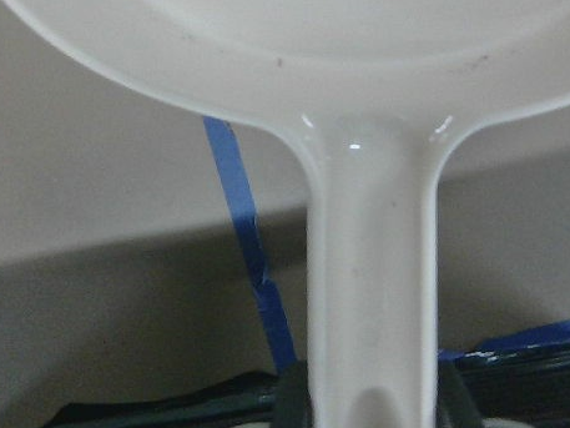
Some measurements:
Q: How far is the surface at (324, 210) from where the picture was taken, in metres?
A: About 0.140 meters.
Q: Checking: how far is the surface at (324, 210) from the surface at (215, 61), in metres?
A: About 0.059 meters.
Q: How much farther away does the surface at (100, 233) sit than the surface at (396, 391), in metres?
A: About 0.095 meters.
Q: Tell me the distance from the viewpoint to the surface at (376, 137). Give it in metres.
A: About 0.139 meters.
